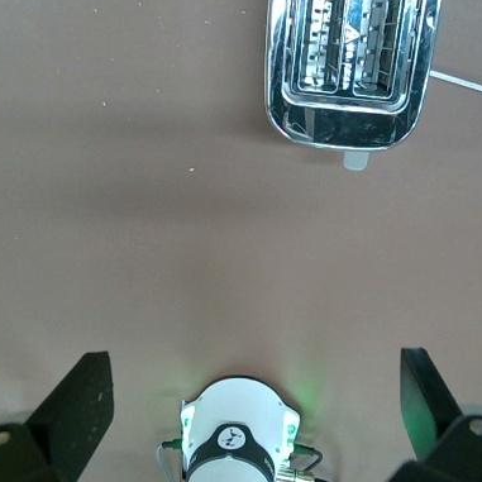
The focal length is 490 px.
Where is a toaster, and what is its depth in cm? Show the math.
Position in the image: (361, 27)
Endpoints: (269, 7), (437, 28)
Size in pixels = sqrt((437 - 269)^2 + (28 - 7)^2) = 169 px
Real size: about 15.3 cm
Distance = focal length * real size / size in pixels = 490 * 15.3 / 169 = 44.4 cm
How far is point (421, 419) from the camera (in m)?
0.125
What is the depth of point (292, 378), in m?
0.762
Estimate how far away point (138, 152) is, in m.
0.663
